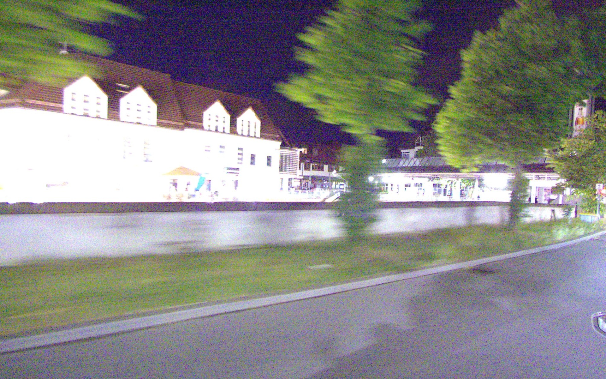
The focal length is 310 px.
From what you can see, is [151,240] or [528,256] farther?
[528,256]

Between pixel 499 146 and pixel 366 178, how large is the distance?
6788mm

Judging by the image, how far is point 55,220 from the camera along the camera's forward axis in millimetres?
5149

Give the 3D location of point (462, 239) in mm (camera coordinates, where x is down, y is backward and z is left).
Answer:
(1243, -8399, -4256)

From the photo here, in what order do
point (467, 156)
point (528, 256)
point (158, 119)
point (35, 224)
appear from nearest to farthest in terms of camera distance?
point (35, 224) < point (528, 256) < point (467, 156) < point (158, 119)

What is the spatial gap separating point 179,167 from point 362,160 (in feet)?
79.5

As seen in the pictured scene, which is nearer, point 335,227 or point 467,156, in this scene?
point 335,227

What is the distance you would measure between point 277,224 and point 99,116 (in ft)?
89.6

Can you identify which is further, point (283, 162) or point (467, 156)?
point (283, 162)

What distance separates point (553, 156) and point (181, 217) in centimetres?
1715

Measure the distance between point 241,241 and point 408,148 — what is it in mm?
73916

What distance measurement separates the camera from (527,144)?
32.3ft

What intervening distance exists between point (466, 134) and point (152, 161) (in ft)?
92.1

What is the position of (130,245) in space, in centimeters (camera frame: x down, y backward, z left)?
(94, -570, 320)

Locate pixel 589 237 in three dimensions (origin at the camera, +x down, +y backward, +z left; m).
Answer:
(1.53, -10.71, -9.80)

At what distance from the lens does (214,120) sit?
35.2 metres

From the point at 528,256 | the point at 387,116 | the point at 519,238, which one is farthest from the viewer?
the point at 519,238

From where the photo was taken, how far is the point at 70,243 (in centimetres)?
523

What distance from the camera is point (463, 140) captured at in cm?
1060

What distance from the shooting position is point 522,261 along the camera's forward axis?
6988 millimetres

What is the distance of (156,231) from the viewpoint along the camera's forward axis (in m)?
5.90

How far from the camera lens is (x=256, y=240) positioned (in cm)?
696

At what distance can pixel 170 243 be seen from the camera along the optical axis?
6.09 metres
